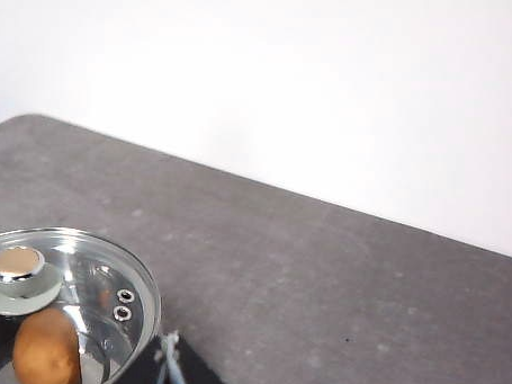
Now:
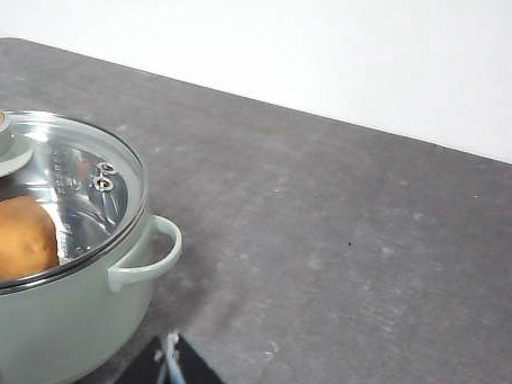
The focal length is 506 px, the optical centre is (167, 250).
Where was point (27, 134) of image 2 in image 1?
[56, 247]
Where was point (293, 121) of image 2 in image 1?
[296, 205]
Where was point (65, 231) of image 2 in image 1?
[86, 332]
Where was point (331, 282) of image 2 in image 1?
[329, 381]
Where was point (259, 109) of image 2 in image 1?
[265, 193]
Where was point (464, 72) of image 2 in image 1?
[455, 171]
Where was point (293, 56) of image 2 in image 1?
[296, 147]
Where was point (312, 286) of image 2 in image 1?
out of view
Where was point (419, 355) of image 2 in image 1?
out of view
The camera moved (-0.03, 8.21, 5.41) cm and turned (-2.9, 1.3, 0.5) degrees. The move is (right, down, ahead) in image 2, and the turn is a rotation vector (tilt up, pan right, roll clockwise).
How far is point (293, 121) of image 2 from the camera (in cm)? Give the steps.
Same point in image 1: (296, 205)
Lens distortion: small
Corrected for the turn = (296, 205) rotated by (2.9, -1.3, -0.5) degrees = (284, 178)
Parallax in y = 178 − 121 = 57 px
Pixels from centre = 178 − 250 = -72 px
Depth = (focal length × move down − pixels from centre × move ahead) ÷ parallax = (506 × 8.21 − (-72) × 5.41) ÷ 57 = (4154.26 − (-389.52)) ÷ 57 = 4543.78 ÷ 57 = 79.7 cm
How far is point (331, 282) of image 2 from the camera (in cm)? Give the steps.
Same point in image 1: (329, 381)
Lens distortion: small
Corrected for the turn = (329, 381) rotated by (2.9, -1.3, -0.5) degrees = (316, 352)
Parallax in y = 352 − 282 = 70 px
Pixels from centre = 352 − 250 = 102 px
Depth = (focal length × move down − pixels from centre × move ahead) ÷ parallax = (506 × 8.21 − 102 × 5.41) ÷ 70 = (4154.26 − 551.82) ÷ 70 = 3602.44 ÷ 70 = 51.5 cm
